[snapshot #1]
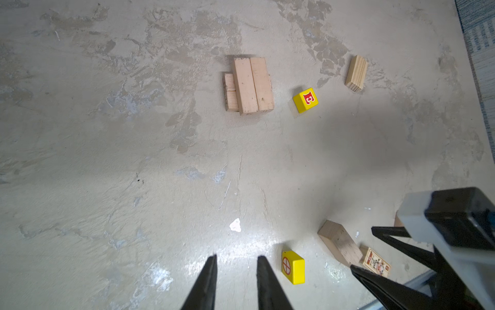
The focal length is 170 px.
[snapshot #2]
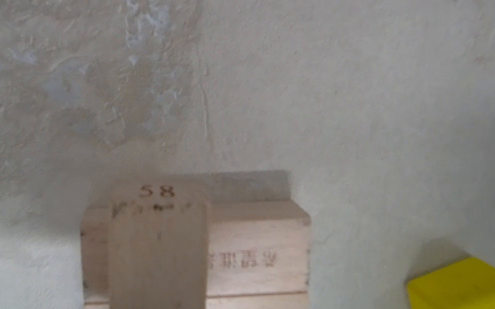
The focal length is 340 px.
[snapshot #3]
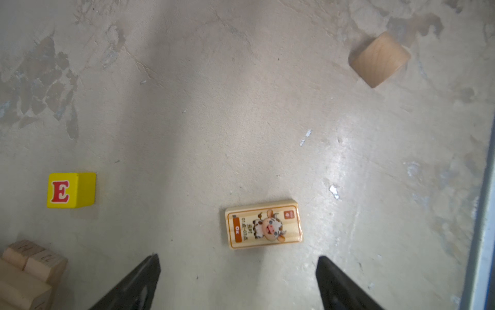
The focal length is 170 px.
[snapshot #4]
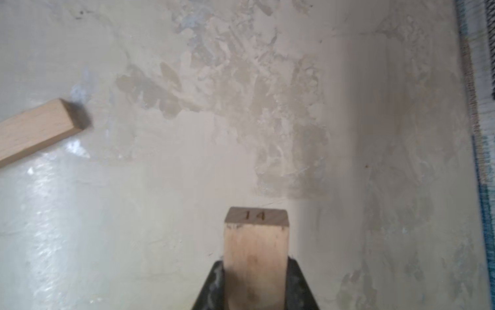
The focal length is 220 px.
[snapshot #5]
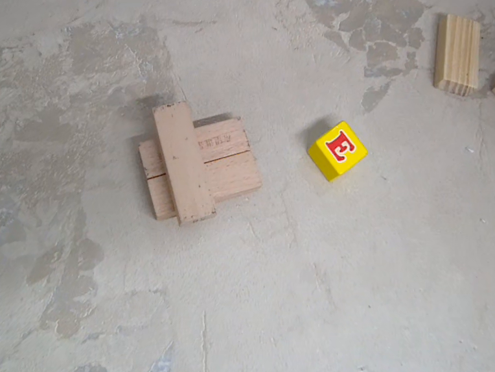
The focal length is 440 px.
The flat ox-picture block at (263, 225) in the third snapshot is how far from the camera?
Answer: 140 millimeters
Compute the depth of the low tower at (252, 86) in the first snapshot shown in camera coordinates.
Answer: 248 millimeters
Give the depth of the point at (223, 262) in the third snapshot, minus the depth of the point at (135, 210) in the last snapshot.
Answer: -141 millimeters
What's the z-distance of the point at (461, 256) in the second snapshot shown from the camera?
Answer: 162 millimeters
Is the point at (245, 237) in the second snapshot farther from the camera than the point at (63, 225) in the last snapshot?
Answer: no
